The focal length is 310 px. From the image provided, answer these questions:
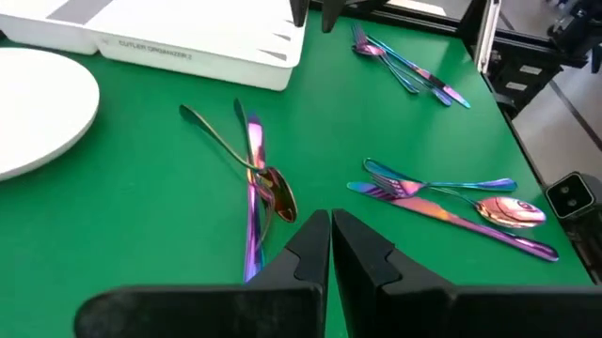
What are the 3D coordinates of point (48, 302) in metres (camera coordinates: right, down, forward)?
(-0.189, 0.097, 0.223)

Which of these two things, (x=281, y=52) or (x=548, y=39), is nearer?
(x=281, y=52)

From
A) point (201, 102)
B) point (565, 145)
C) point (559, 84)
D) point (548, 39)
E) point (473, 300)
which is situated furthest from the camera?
point (559, 84)

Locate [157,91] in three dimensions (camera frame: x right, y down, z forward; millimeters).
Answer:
(-185, -102, 384)

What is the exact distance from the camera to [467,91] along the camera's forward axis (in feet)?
1.68

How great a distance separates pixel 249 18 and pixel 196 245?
39.2 centimetres

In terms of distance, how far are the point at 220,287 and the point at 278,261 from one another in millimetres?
33

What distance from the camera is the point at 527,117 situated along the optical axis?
204.8 cm

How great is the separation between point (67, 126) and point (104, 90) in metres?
0.08

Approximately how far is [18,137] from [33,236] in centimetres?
11.7

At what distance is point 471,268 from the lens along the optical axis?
11.78 inches

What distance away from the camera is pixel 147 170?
309 mm

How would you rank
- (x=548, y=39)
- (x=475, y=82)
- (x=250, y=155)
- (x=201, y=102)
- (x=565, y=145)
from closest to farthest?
(x=250, y=155)
(x=201, y=102)
(x=475, y=82)
(x=548, y=39)
(x=565, y=145)

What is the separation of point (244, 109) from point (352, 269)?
342 millimetres

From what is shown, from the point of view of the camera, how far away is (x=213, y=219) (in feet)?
0.94

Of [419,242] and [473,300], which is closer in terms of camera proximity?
[473,300]

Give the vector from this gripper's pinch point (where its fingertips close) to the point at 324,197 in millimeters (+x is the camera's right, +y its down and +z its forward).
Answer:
(12, 8, 215)

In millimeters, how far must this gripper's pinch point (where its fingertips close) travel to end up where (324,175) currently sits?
236

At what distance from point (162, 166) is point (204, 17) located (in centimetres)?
28.1

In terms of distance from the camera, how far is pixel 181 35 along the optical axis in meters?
0.43

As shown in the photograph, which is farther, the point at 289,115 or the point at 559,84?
the point at 559,84

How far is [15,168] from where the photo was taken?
0.845 feet

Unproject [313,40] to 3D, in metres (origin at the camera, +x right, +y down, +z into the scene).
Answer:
(0.018, -0.230, 0.531)

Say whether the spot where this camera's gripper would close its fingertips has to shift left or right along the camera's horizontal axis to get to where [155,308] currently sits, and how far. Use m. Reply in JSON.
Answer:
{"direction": "left", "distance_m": 0.027}

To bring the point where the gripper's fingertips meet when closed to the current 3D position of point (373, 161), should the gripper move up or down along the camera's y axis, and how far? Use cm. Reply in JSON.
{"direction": "up", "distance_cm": 3.2}

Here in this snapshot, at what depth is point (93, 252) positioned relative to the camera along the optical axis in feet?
0.82

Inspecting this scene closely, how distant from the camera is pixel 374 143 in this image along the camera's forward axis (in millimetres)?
392
